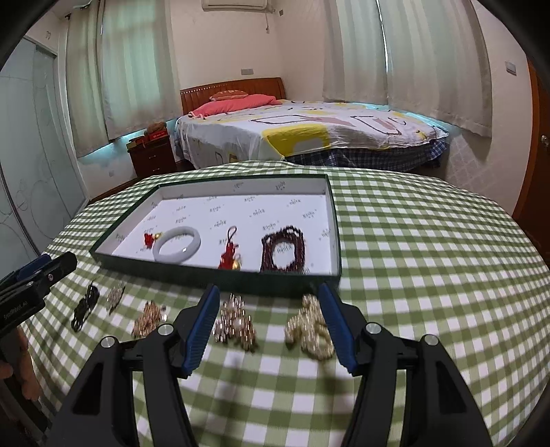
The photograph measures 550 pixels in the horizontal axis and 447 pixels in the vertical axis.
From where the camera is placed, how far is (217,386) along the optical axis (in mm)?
126

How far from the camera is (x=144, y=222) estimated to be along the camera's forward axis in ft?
1.091

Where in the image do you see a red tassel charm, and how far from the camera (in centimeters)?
(230,257), 22.1 centimeters

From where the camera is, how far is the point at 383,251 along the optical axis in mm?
221

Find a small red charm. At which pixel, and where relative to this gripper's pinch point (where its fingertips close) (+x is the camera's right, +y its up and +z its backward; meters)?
(150, 239), offset (-0.171, 0.031, -0.144)

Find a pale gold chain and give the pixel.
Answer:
(310,329)

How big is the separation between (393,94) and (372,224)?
168.4cm

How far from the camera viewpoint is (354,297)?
179mm

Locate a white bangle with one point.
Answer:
(177,248)

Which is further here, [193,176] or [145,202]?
[193,176]

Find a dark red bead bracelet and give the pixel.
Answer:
(283, 252)

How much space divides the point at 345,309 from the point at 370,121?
3.395 feet

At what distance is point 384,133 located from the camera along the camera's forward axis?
2.429ft

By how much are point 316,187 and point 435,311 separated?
0.834 feet

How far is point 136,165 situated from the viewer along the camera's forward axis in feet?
5.782

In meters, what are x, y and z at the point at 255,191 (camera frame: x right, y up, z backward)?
(-0.021, 0.076, -0.356)

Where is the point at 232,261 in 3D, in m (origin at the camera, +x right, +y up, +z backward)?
(-0.038, -0.028, -0.221)

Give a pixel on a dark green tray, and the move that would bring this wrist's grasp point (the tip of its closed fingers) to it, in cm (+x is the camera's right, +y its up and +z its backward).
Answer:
(192,275), offset (-7.4, -0.2, -6.4)

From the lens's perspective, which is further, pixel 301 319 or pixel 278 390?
pixel 301 319

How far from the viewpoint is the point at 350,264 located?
21.3 centimetres

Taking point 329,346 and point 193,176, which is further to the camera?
point 193,176

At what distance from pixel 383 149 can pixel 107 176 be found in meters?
2.690

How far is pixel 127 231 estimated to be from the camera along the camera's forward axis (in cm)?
30.7
